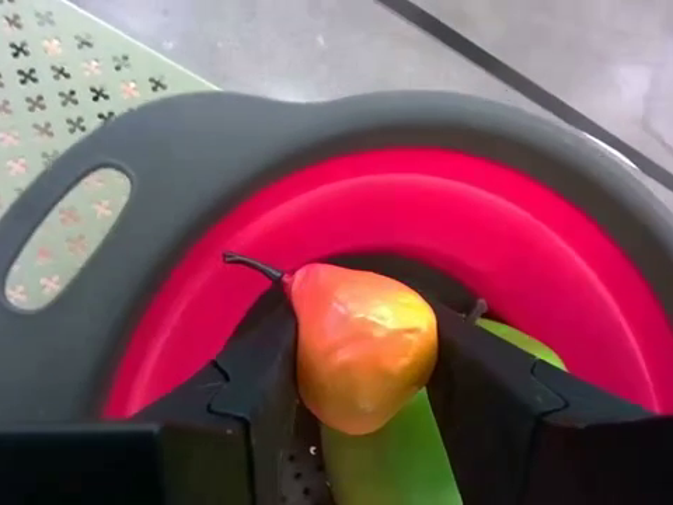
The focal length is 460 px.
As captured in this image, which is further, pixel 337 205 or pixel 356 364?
pixel 337 205

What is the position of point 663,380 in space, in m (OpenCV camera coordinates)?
(0.111, 0.043, 0.156)

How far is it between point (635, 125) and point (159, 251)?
2.084 feet

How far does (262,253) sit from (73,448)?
0.104m

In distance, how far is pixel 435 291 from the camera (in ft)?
0.620

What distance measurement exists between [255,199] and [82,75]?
11.2 cm

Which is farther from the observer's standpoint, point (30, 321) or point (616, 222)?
point (616, 222)

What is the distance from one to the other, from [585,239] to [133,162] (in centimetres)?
14.2

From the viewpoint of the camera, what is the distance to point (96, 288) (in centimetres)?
9.2

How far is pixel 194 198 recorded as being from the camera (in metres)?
0.101

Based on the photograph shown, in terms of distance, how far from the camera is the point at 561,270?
0.542ft

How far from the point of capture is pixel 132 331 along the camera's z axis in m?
0.097

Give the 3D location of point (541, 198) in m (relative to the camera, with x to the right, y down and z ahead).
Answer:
(0.068, -0.018, 0.152)

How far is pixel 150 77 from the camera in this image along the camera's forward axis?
0.182 metres

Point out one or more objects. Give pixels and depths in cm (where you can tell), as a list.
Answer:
- green fruit (384, 456)
- small yellow-red pear (359, 344): 8.9 cm

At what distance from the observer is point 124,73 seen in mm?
179

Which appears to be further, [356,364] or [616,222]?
[616,222]

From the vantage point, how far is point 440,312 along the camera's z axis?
0.100m
